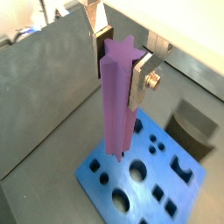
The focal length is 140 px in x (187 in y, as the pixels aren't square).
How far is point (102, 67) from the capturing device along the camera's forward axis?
12.9 centimetres

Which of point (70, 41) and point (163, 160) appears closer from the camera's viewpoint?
point (163, 160)

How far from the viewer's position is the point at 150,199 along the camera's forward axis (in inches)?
11.94

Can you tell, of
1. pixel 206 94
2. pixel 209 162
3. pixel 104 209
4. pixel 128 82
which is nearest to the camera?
pixel 128 82

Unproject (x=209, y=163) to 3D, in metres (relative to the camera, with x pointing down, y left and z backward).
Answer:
(0.109, -0.289, -0.391)

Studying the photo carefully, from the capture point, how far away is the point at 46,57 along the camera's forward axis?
16.16 inches

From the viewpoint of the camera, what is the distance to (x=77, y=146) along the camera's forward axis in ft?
1.350

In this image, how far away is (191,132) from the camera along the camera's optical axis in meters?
0.410

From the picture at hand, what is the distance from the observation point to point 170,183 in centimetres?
31.8

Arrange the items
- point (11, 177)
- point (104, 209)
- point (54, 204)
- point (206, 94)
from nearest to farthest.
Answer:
1. point (104, 209)
2. point (54, 204)
3. point (11, 177)
4. point (206, 94)

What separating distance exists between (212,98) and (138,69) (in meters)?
0.531

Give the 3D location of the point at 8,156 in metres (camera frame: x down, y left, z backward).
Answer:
(0.087, 0.272, -0.365)

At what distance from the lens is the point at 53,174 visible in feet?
1.225

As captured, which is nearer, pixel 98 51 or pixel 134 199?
pixel 98 51

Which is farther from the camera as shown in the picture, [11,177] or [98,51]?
[11,177]

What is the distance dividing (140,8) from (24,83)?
0.397 meters

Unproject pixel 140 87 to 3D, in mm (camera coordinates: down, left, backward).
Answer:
(-17, -28, -122)

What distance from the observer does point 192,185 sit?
12.49 inches

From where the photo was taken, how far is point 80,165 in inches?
13.21

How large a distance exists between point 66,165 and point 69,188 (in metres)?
0.049

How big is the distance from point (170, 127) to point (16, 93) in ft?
1.464

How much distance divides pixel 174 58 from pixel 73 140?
501 mm

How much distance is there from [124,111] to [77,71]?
0.357 metres
